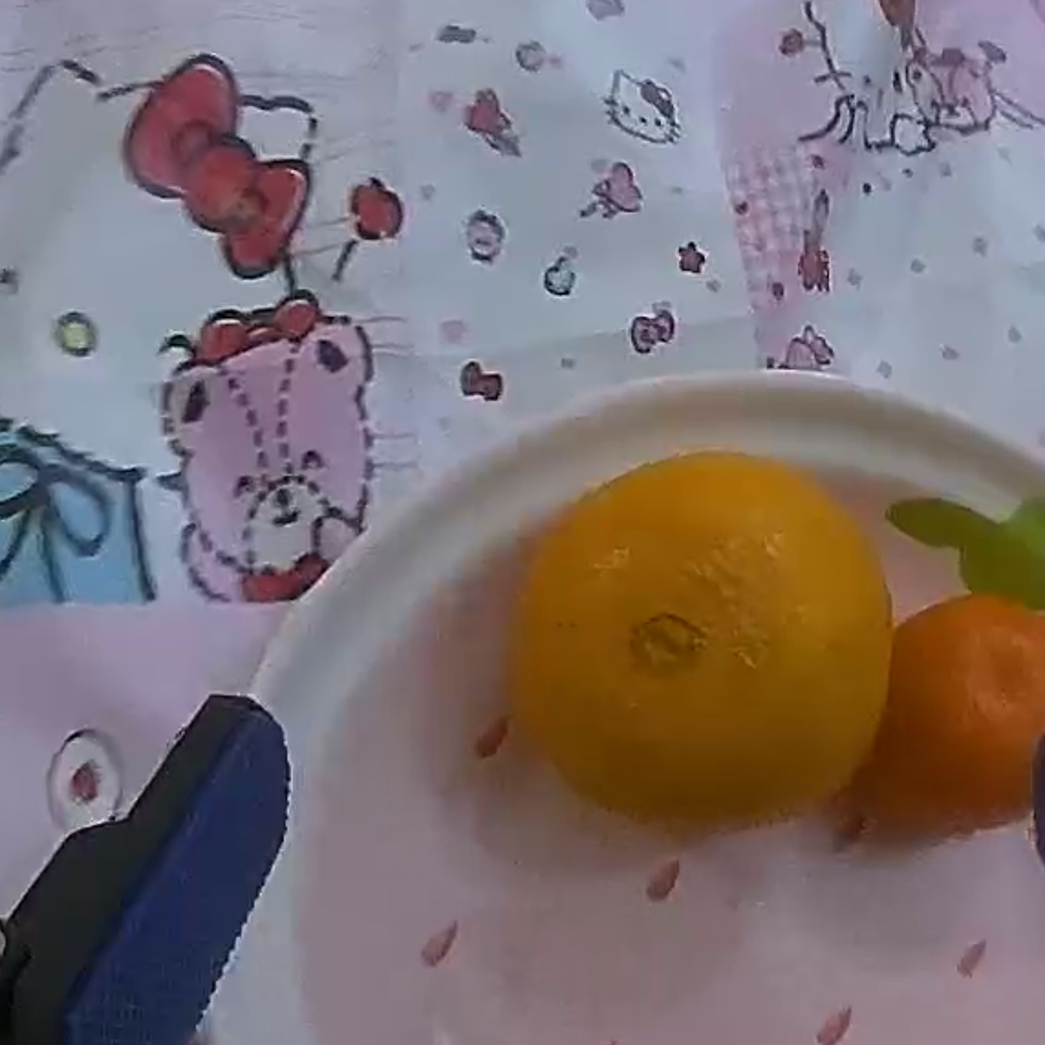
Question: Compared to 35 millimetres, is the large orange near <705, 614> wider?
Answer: yes

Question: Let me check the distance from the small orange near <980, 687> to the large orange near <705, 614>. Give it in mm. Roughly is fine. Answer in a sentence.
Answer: The distance is about 55 millimetres.

